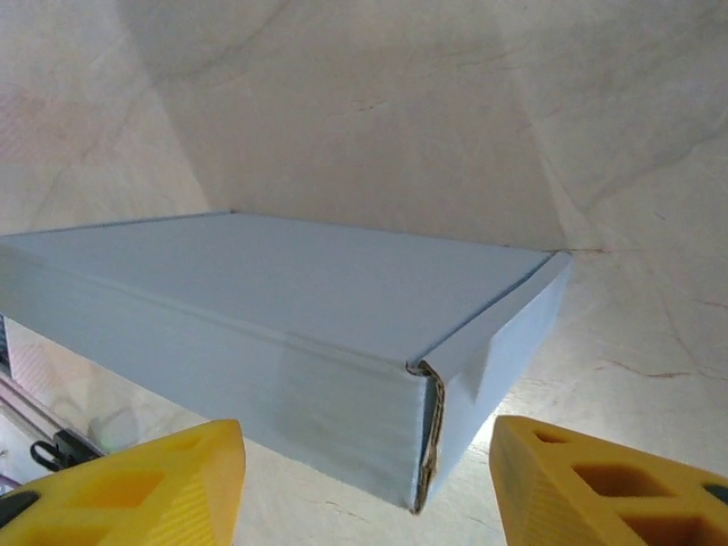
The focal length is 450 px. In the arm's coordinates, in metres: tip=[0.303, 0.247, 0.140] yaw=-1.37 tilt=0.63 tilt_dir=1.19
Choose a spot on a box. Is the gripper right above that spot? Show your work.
Box: at (362, 349)
Going straight down, the gripper lands at: (366, 443)
Offset right in the image ≈ 0.001 m
Offset up in the image ≈ 0.022 m
Image right, in the arm's axes = (cos(yaw), sin(yaw)) = (cos(-1.37), sin(-1.37)) = (0.199, -0.980)
Image up, in the arm's axes = (-sin(yaw), cos(yaw)) = (0.980, 0.199)
Move = offset right * image right + offset up * image up = 0.001 * (0.199, -0.980) + 0.022 * (0.980, 0.199) = (0.022, 0.003) m
Goal = tip + move = (0.303, 0.247) + (0.022, 0.003) = (0.325, 0.250) m
Distance to move = sqrt(0.022^2 + 0.003^2) = 0.022 m
Lined up (within 0.02 m)? 0.022 >= 0.02, so no
